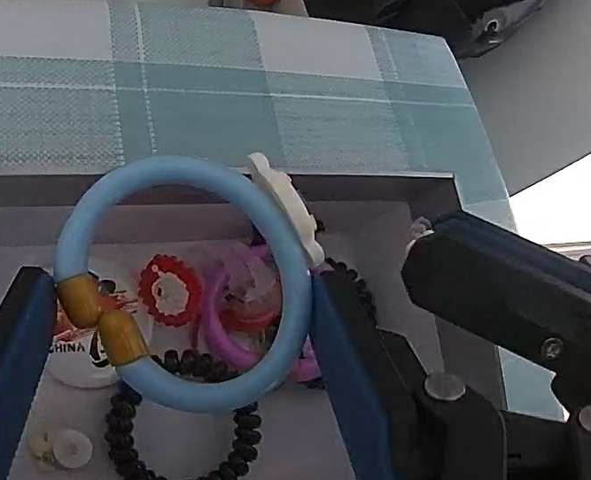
<question>Of the two, the point at (517, 336) and the point at (182, 351), which is closest to the camera?</question>
<answer>The point at (517, 336).</answer>
<question>what is distance between the point at (182, 351) and the point at (517, 336)
Answer in millimeters.</question>
<answer>Approx. 110mm.</answer>
<question>How far into the scene is the point at (563, 106), counting from the camera? Answer in millimeters.</question>
<answer>Approx. 437mm.</answer>
<question>What's the spatial distance between the point at (124, 463) and the point at (336, 79)? Answer in millimeters.</question>
<answer>Approx. 197mm.</answer>
<question>What depth does the camera see the point at (493, 93) at? Answer in millimeters.</question>
<answer>Approx. 509mm.</answer>
<question>Estimate how far from the lens the point at (337, 328) is. Answer in millimeters.</question>
<answer>Approx. 103mm.</answer>
<question>For the point at (124, 463) and the point at (336, 79), which is farther from the camera?</question>
<answer>The point at (336, 79).</answer>
<question>The point at (563, 106) to the point at (337, 328), how far? Answer in millimeters.</question>
<answer>Approx. 427mm.</answer>
